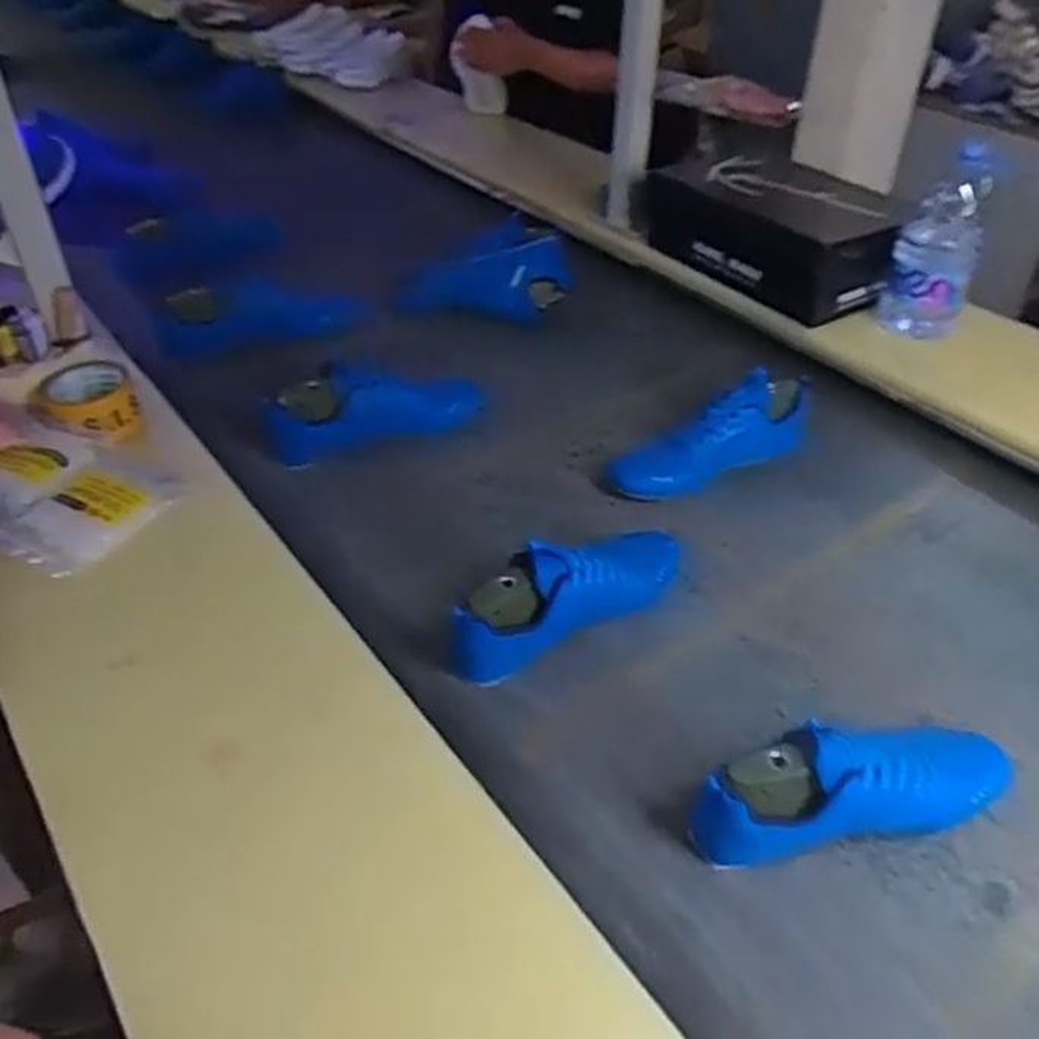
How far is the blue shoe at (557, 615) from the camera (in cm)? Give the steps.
Opposite edges: (449, 658), (677, 542)
Real span parallel to the image plane: about 23.7 cm
Span in the image = sqrt((677 - 449)^2 + (658 - 542)^2) = 256 px
Focal length: about 900 px
Distance from the camera = focal length * real span / span in the image = 900 * 23.7 / 256 = 83.3 cm
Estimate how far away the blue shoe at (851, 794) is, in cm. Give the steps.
Opposite edges: (687, 813), (1006, 753)
Real span parallel to the image plane: about 24.8 cm
Span in the image = sqrt((1006 - 687)^2 + (813 - 753)^2) = 325 px
Distance from the camera = focal length * real span / span in the image = 900 * 24.8 / 325 = 68.7 cm
